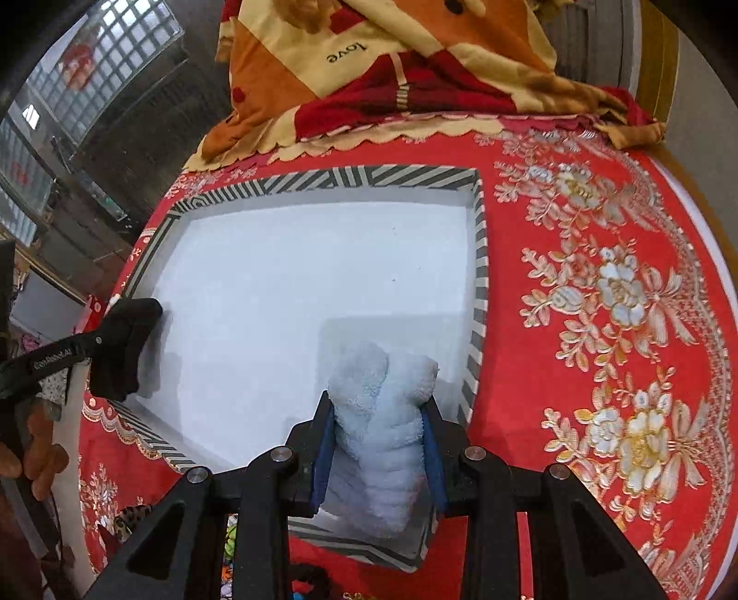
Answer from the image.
What's the extra depth of pixel x=408, y=120 beyond pixel x=299, y=400, in cm?
Answer: 10.1 centimetres
What's the depth of pixel x=236, y=448 in this frame, in cm?
Answer: 15.7 centimetres
Is it pixel x=330, y=571 or pixel x=521, y=120 that's closer to the camera?
Answer: pixel x=330, y=571
How far apart, point to point, are pixel x=575, y=211 and pixel x=246, y=276, in cm?
Answer: 27.6 centimetres
